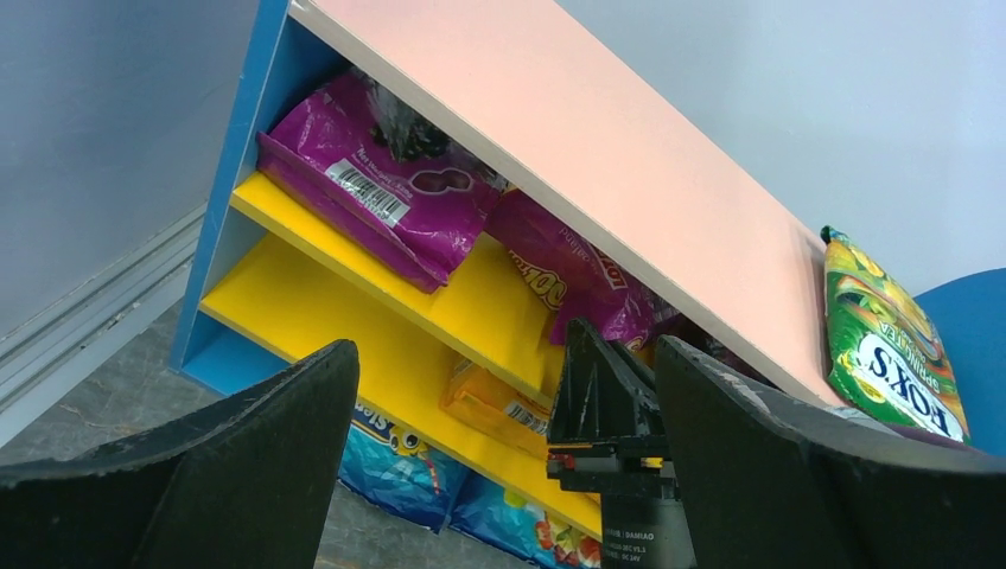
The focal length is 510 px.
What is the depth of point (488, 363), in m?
0.338
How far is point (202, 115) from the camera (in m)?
0.496
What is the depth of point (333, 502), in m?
0.494
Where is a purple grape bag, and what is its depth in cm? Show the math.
Pixel: (409, 204)
Edges: (293, 110), (472, 242)
Apparent size = √((472 − 293)² + (242 − 110)²) = 222 px
Actual size ≈ 12.0 cm
Distance = focal length × actual size ÷ apparent size = 510 × 12.0 ÷ 222 = 27.6 cm
